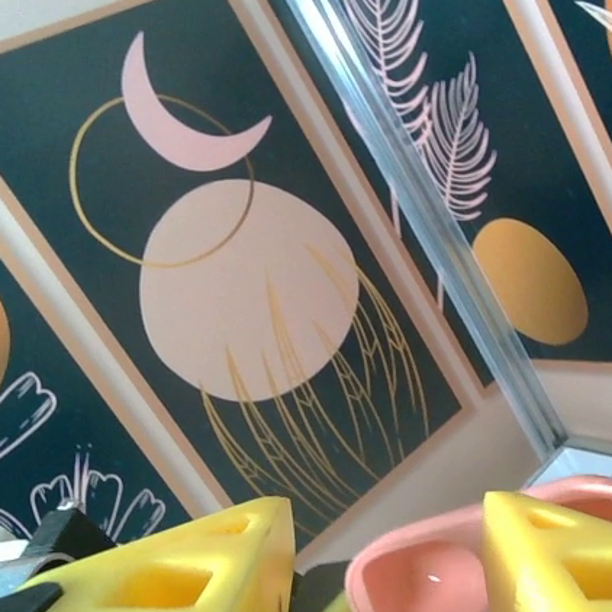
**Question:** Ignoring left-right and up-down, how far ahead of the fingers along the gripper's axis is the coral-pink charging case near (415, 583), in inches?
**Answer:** 0.4

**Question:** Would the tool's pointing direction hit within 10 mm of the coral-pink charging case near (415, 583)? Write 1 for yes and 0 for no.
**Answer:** 0

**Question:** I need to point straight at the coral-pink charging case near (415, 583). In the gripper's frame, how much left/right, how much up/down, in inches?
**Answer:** 0.2 right and 1.0 down

